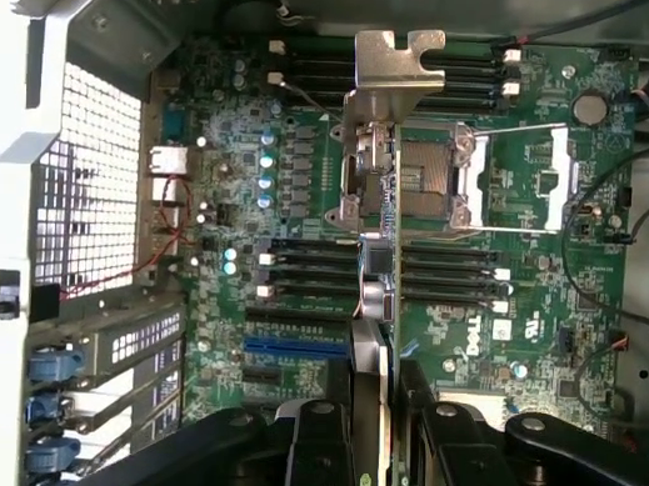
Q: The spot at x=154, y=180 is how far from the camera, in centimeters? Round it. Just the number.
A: 31
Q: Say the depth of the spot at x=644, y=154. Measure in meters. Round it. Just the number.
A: 0.28
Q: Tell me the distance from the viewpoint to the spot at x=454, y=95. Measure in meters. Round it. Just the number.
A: 0.31
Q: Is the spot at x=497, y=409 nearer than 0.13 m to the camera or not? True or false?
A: False
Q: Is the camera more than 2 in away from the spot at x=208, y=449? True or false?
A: True
